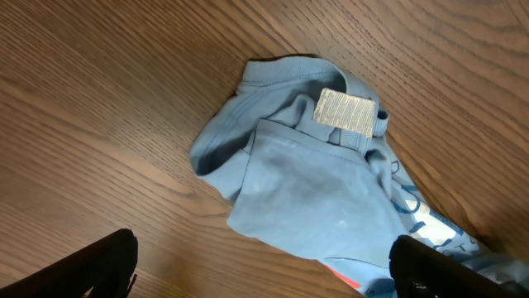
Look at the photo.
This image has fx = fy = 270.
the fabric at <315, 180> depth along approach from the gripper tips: 117 mm
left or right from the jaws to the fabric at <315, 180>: Right
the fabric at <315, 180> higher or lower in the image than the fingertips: Higher
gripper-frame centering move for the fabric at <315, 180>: 42 mm to the right, 48 mm down
